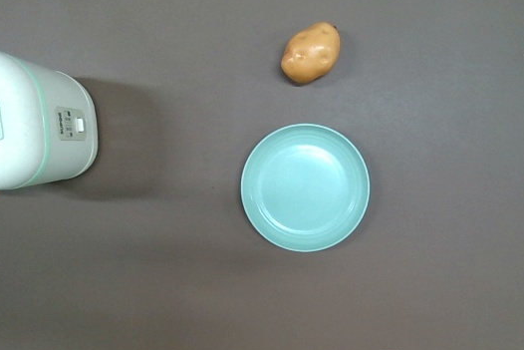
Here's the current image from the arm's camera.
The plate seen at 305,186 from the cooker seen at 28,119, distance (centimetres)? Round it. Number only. 37
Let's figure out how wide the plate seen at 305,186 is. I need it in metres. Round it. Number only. 0.20
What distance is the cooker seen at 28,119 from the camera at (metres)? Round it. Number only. 0.44
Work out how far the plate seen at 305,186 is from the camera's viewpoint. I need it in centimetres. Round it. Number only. 61
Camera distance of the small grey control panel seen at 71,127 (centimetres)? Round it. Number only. 51
